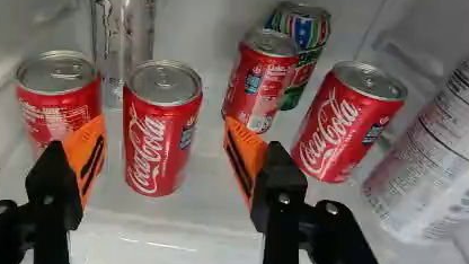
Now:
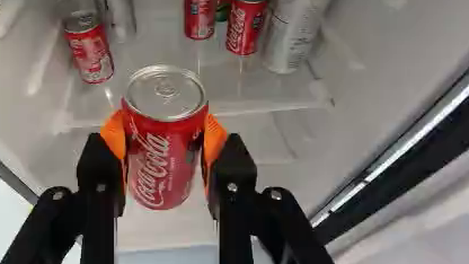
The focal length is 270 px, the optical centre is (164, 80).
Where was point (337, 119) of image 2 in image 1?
out of view
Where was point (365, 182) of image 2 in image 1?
out of view
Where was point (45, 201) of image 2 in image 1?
on the gripper
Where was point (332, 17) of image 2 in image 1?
out of view
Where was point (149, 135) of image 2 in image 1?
moved
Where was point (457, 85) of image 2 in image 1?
out of view
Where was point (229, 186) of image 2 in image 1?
on the gripper
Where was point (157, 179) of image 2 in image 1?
moved
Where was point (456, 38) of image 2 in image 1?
out of view
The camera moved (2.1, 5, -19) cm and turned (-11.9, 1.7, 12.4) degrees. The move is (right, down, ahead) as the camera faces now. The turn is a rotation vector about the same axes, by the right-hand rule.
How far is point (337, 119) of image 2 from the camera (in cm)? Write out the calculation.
Same point in image 1: out of view, so can't triangulate
Depth ≈ 37.3 cm
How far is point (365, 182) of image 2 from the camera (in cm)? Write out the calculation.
Same point in image 1: out of view, so can't triangulate
Depth ≈ 34.5 cm
